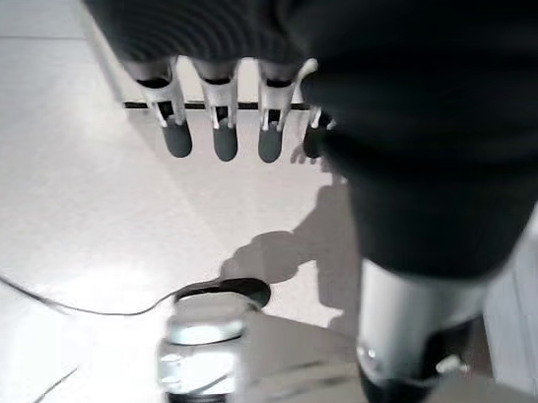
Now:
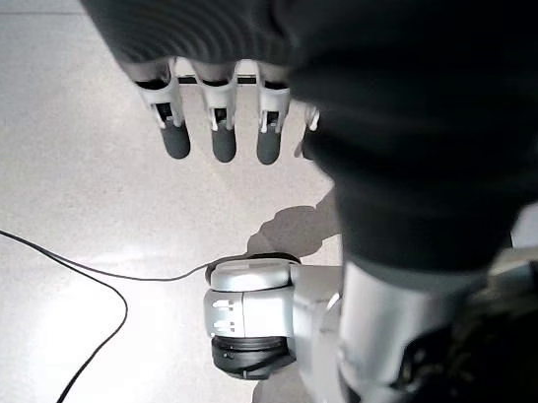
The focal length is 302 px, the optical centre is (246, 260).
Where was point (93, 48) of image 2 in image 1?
[60, 73]
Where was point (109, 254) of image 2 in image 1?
[72, 282]
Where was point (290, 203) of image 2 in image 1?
[263, 228]
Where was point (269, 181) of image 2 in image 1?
[239, 206]
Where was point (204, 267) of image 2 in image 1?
[170, 296]
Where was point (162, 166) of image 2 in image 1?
[129, 190]
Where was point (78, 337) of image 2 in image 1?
[36, 371]
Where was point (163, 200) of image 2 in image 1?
[130, 226]
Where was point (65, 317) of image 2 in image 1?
[23, 350]
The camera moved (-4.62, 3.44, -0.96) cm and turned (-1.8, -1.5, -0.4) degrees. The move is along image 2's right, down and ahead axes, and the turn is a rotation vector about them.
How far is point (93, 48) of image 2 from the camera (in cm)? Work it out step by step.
Same point in image 1: (60, 73)
Lens distortion: too large to triangulate
Depth by eye ≈ 66.5 cm
